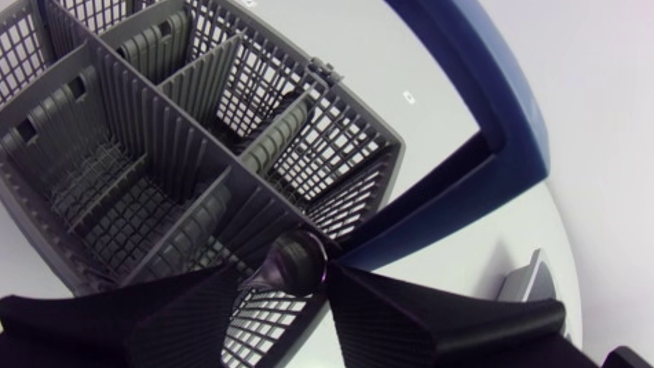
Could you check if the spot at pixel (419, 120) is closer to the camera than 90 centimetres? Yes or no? yes
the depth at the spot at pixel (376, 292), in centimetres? The spot at pixel (376, 292) sits about 8.0 centimetres away.
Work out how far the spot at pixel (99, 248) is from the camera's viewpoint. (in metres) About 0.162 metres.
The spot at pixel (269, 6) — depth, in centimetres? Approximately 34.0 centimetres.
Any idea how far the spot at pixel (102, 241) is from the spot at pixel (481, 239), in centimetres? 39.7 centimetres
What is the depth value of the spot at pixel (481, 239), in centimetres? 36.1 centimetres or so.
